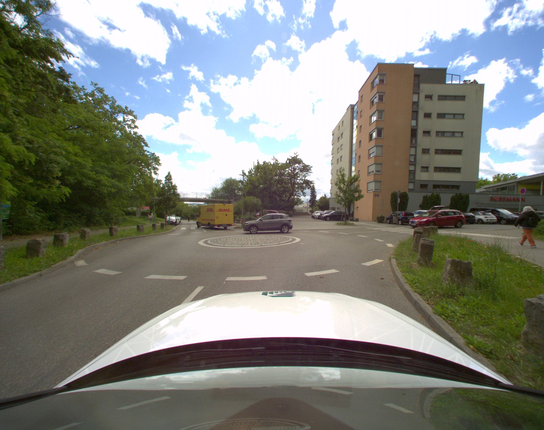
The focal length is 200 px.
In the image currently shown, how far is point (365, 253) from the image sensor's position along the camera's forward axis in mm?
7631

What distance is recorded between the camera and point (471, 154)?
31.4 meters

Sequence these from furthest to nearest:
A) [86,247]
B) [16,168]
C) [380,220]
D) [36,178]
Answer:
[380,220] → [86,247] → [36,178] → [16,168]

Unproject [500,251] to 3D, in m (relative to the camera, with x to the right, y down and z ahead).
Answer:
(7.56, 1.26, 6.85)

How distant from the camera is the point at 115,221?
20.4 m

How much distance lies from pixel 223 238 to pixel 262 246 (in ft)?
13.0

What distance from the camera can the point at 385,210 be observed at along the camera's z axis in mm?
31759

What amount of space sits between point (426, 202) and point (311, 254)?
27.7m

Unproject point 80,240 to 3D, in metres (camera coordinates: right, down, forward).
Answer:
(-8.97, 1.20, 9.37)

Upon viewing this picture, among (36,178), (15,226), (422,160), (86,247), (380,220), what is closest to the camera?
(36,178)

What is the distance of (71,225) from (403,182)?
3896 centimetres

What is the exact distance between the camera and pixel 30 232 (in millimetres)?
10940

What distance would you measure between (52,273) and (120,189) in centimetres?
1526

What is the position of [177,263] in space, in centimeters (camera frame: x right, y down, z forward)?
(-304, 152, 628)

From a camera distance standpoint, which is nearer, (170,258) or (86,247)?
(170,258)

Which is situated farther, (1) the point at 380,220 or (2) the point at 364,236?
(1) the point at 380,220

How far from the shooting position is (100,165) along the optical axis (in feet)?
49.9

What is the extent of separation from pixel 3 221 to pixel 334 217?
106ft

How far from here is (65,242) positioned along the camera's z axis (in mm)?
7830

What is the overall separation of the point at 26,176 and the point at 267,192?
2445cm

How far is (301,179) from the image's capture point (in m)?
51.0

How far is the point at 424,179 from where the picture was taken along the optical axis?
3161cm

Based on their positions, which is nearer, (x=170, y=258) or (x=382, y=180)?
(x=170, y=258)
